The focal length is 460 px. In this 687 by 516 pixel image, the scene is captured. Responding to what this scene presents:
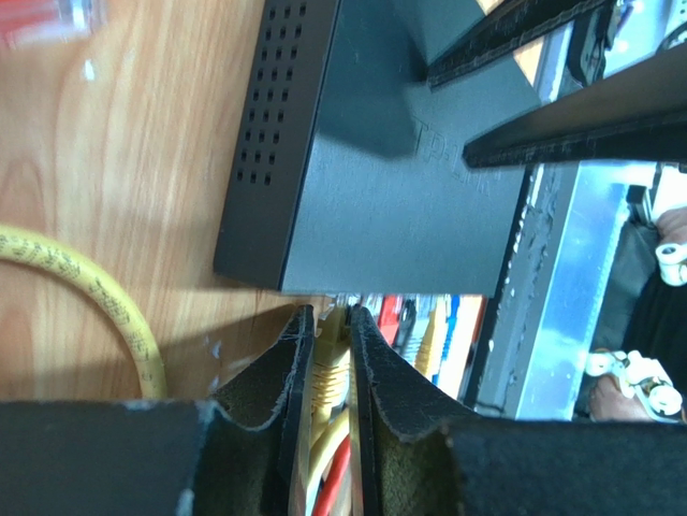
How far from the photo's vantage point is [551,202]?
0.37 meters

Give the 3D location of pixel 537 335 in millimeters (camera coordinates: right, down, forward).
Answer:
(177, 71, 425)

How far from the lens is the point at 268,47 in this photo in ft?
0.37

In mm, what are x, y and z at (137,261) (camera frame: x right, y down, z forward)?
(-46, 1, 102)

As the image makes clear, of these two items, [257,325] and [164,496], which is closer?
[164,496]

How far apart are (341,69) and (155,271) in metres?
0.06

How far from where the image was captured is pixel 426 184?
0.484ft

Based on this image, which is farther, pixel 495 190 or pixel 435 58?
pixel 495 190

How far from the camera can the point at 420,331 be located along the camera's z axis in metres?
0.19

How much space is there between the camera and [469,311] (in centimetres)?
28.4

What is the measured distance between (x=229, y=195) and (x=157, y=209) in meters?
0.02

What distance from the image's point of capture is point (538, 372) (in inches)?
18.58

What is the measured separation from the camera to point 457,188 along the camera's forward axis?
16.6 centimetres

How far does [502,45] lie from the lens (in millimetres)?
110

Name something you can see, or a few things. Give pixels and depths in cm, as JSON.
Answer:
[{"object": "yellow plug", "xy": [331, 378], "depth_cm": 13.8}]

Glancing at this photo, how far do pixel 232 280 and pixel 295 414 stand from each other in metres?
0.06

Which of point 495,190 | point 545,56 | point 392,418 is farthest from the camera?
point 545,56

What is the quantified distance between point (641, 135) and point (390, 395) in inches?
3.05
